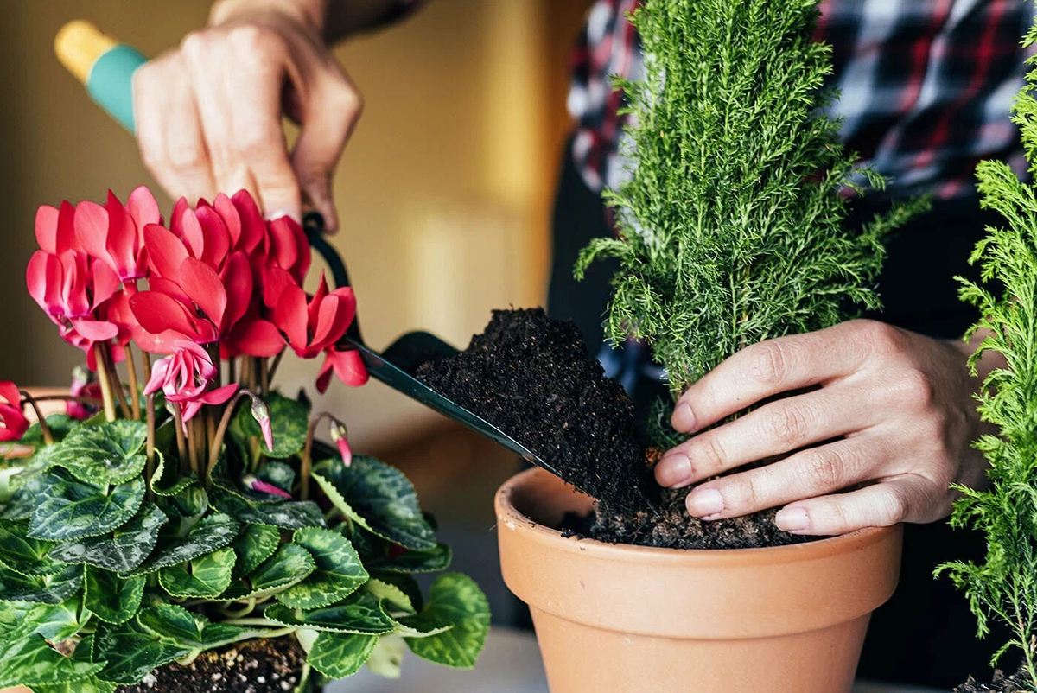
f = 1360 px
What depth would a depth sensor at the camera report for the clay pot rim at 668,554?
A) 24.3 cm
B) 56.2 cm
C) 16.0 cm
D) 37.0 cm
Answer: B)
Quick one: depth of the spot at pixel 191,365?
A) 88.9 cm
B) 57.7 cm
Answer: B)
Estimate the real-world distance between the clay pot rim at 668,554 and the spot at pixel 648,124.
A) 14.1 cm
B) 19.9 cm
Answer: B)
How far apart are the spot at pixel 777,263 and the spot at pixel 101,480 in real space, point to point?
A) 31.7 cm
B) 15.4 cm
Answer: A)
Need depth of the spot at pixel 777,263 from the camera.
A) 32.8 cm
B) 224.6 cm
C) 62.2 cm
D) 118.2 cm
Answer: C)
